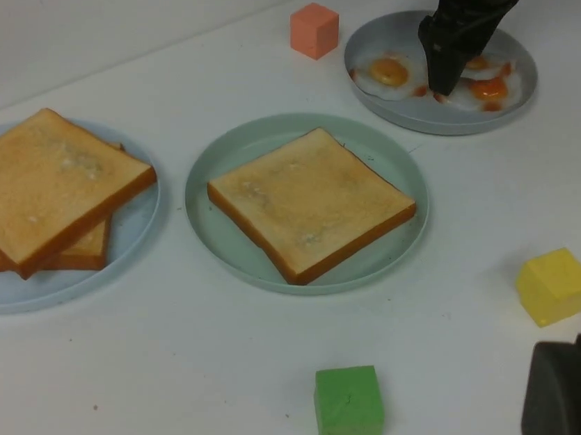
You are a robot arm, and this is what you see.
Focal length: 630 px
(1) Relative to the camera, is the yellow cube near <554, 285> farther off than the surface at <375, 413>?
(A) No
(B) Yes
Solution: B
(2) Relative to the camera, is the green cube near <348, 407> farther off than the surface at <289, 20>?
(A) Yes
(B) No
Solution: B
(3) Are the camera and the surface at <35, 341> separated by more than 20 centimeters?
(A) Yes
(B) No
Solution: A
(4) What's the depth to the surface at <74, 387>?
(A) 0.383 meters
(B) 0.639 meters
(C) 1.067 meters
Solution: A
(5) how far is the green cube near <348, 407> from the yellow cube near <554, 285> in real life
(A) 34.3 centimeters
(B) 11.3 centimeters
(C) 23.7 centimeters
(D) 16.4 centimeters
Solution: D
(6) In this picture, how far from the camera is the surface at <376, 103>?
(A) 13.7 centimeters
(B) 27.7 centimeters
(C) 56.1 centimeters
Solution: C
